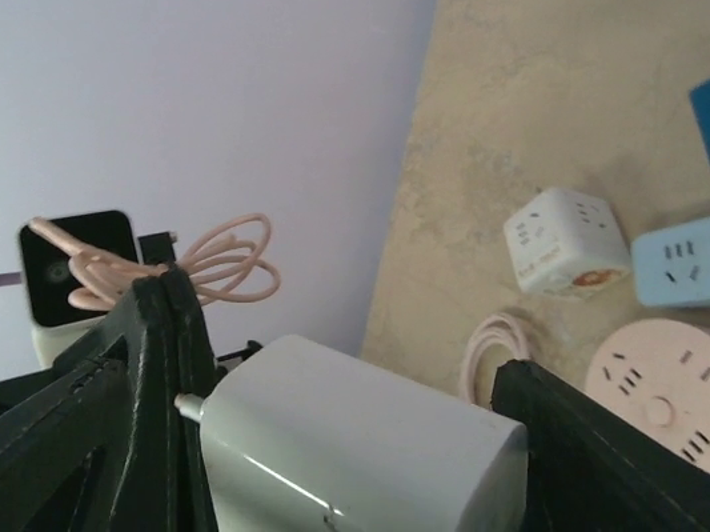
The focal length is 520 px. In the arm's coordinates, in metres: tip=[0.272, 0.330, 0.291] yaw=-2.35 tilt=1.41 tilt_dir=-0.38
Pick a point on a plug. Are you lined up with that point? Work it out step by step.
Plug: pixel (682, 262)
Spot straight below the gripper: (311, 390)
Gap right in the picture ≈ -0.056 m (measured in the arm's xy plane; from this camera angle, the point appears right of the landing spot)
Gap up in the picture ≈ 0.127 m
Picture right, in the arm's axes = (cos(yaw), sin(yaw)) = (cos(-2.35), sin(-2.35)) = (-0.703, -0.711)
Picture up, in the arm's axes = (-sin(yaw), cos(yaw)) = (0.711, -0.703)
Move = gap right * picture right + gap up * picture up = -0.056 * (-0.703, -0.711) + 0.127 * (0.711, -0.703) = (0.130, -0.049) m
New position = tip + move = (0.272, 0.330) + (0.130, -0.049) = (0.402, 0.281) m
Length of the move = sqrt(0.130^2 + (-0.049)^2) = 0.139 m
Lined up (within 0.02 m)? 0.139 >= 0.02, so no
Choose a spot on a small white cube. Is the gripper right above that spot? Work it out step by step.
Small white cube: pixel (569, 252)
Spot straight below the gripper: (311, 390)
Gap right in the picture ≈ -0.102 m (measured in the arm's xy plane; from this camera angle, the point appears right of the landing spot)
Gap up in the picture ≈ 0.154 m
Picture right, in the arm's axes = (cos(yaw), sin(yaw)) = (cos(-2.35), sin(-2.35)) = (-0.703, -0.711)
Picture up, in the arm's axes = (-sin(yaw), cos(yaw)) = (0.711, -0.703)
Move = gap right * picture right + gap up * picture up = -0.102 * (-0.703, -0.711) + 0.154 * (0.711, -0.703) = (0.181, -0.036) m
New position = tip + move = (0.272, 0.330) + (0.181, -0.036) = (0.453, 0.294) m
Length of the move = sqrt(0.181^2 + (-0.036)^2) = 0.185 m
Lined up (within 0.02 m)? 0.185 >= 0.02, so no
